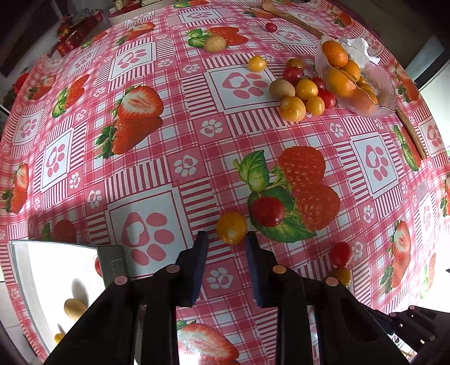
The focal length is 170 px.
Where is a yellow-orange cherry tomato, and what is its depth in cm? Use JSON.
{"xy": [232, 228], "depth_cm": 11.5}
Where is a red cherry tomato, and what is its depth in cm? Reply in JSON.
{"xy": [341, 251], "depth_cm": 11.1}
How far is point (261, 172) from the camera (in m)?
0.138
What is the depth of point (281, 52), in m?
0.173
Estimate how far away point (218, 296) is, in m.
0.118
